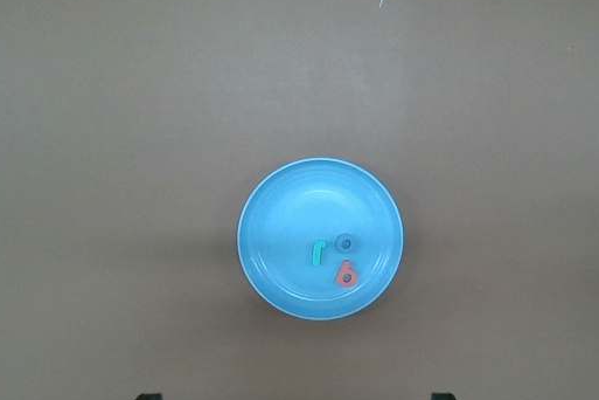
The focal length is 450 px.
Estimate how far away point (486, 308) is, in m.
0.589
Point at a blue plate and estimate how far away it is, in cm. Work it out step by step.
Location: (319, 227)
Edges: (237, 239), (402, 239)
Size in the image = 402 - 237 = 165 px
Physical size ≈ 19.7 cm
Distance = focal length × physical size / size in the image = 450 × 19.7 / 165 = 53.7 cm
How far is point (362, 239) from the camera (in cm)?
56.1
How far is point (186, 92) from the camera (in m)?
0.529
